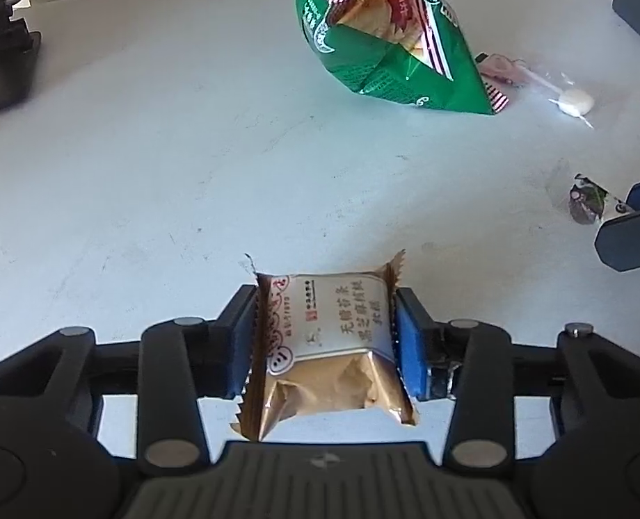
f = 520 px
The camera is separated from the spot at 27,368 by 8 cm.
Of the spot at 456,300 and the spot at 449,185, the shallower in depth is the spot at 456,300.
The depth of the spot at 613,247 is 16 cm.
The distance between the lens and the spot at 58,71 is 31 cm.
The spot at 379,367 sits 13 cm from the camera.
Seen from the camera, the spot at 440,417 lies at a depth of 16 cm.
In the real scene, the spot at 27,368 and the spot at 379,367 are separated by 8 cm, point to point.
